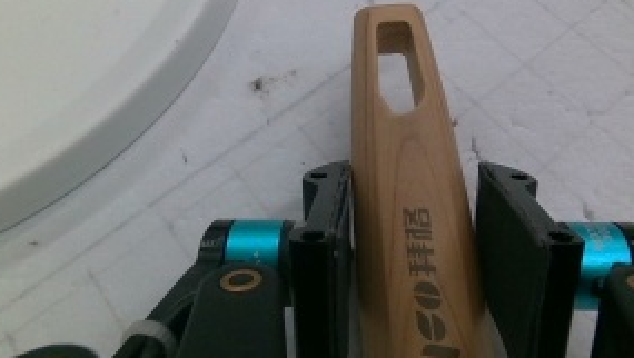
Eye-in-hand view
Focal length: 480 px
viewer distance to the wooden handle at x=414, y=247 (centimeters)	7.6
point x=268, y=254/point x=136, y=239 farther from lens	point x=136, y=239
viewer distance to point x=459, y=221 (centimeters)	7.8
